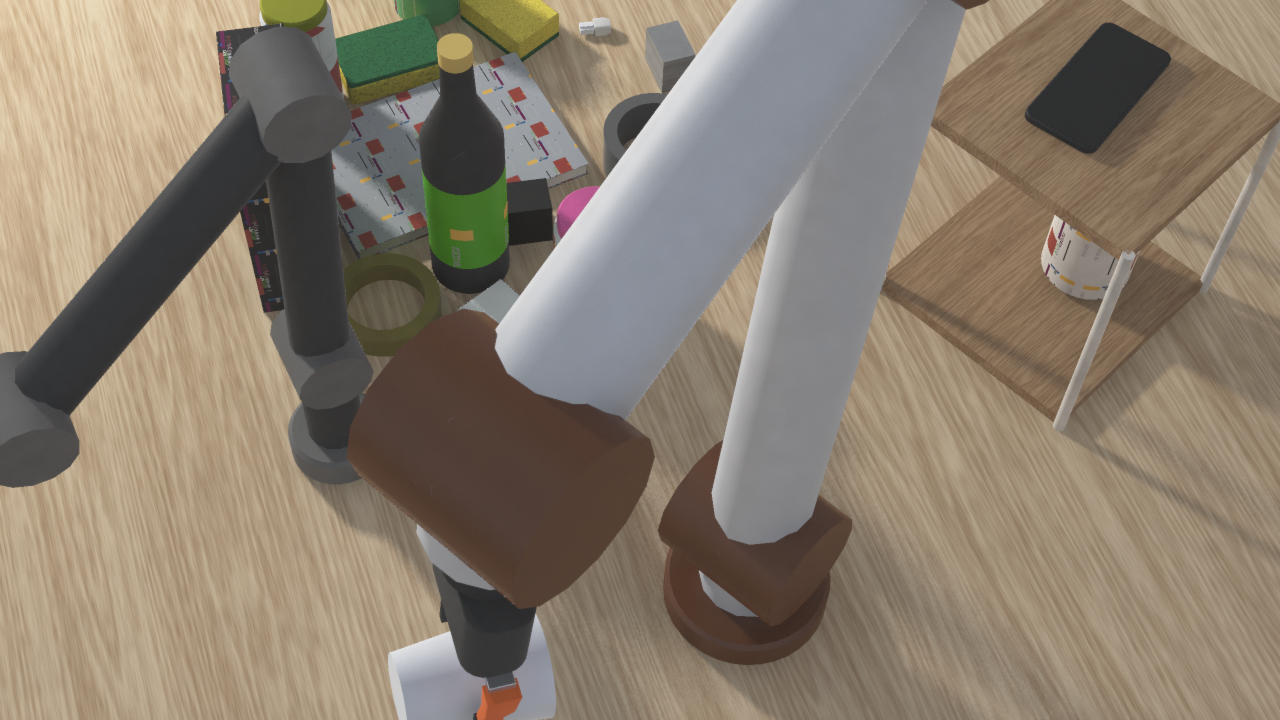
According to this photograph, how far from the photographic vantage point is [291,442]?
65.30 inches

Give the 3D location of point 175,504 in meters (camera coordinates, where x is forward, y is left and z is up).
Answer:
(1.657, 0.413, -0.128)

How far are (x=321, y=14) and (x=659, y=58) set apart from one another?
351 mm

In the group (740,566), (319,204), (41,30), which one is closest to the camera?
(319,204)

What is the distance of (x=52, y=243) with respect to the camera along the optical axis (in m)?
1.81

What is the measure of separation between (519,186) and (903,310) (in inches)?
15.36

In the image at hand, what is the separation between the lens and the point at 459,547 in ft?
3.08

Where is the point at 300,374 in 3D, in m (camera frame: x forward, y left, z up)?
(1.536, 0.280, -0.012)

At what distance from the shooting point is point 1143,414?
174.1 cm

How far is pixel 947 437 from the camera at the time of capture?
5.645 ft

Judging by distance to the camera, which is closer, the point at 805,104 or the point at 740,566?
the point at 805,104

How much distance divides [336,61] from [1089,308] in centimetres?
77.8

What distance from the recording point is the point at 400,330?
1740 millimetres

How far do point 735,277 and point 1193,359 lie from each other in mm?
444

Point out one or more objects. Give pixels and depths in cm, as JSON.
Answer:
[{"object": "phone", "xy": [1097, 87], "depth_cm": 160.4}, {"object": "block", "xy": [668, 53], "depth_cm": 191.7}]

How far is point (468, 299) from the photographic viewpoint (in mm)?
1792

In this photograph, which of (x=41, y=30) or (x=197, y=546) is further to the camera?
(x=41, y=30)

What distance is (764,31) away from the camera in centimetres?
96.5
